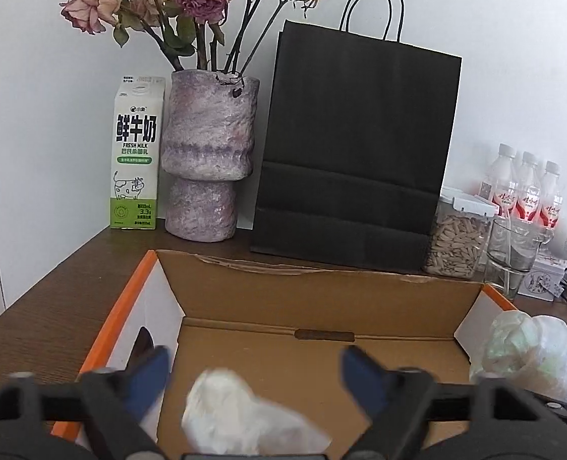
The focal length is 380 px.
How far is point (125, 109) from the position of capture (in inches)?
19.22

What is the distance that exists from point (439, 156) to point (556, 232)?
1.135ft

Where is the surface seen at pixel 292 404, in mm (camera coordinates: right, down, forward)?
(8, 128, 257)

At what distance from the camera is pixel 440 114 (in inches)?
18.53

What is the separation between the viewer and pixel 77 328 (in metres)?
0.296

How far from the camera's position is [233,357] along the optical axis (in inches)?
11.74

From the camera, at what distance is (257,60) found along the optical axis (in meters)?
0.547

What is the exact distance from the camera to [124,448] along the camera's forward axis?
0.188 ft

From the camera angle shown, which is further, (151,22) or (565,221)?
(565,221)

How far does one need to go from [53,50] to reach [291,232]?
0.548 m

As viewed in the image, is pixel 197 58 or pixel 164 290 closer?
pixel 164 290

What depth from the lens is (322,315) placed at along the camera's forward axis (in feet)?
1.125

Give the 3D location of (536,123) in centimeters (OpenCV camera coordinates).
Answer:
(48.1, -21.0, 57.6)

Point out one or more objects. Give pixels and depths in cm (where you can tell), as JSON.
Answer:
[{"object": "milk carton", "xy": [135, 153], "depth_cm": 51.2}, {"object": "crumpled white tissue", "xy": [239, 420]}, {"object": "black paper bag", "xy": [356, 138], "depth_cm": 49.5}, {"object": "open cardboard box", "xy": [310, 284], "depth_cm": 33.1}, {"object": "wad", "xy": [527, 349], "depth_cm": 14.7}]

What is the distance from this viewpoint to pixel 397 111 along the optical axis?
1.579ft

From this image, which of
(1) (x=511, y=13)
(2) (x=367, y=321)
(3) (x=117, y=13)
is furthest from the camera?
(1) (x=511, y=13)

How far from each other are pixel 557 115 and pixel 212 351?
0.736 m

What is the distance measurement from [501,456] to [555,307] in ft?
2.043
